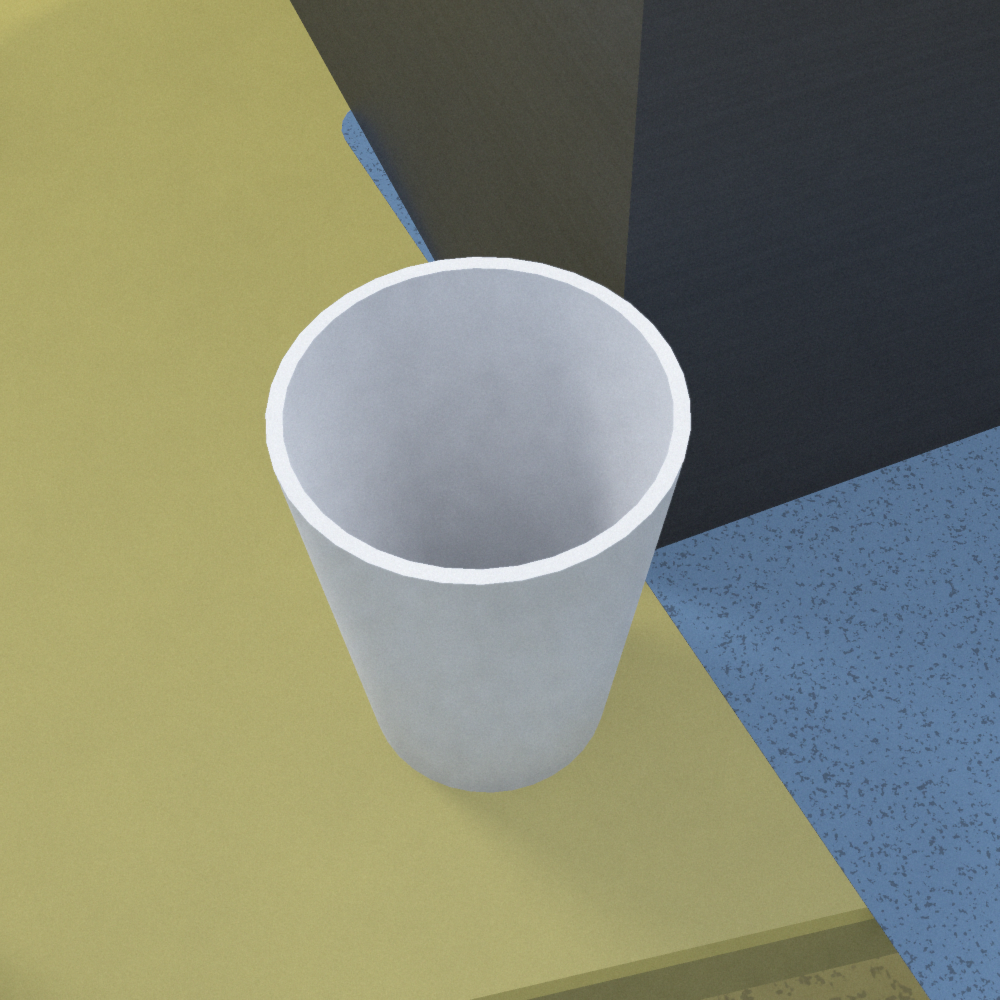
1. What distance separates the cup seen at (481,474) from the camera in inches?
13.8 inches
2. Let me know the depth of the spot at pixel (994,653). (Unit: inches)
14.6 inches
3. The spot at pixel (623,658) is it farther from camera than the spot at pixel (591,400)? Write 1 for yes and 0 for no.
1
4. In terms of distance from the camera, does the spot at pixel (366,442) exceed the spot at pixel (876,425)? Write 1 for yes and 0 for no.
0
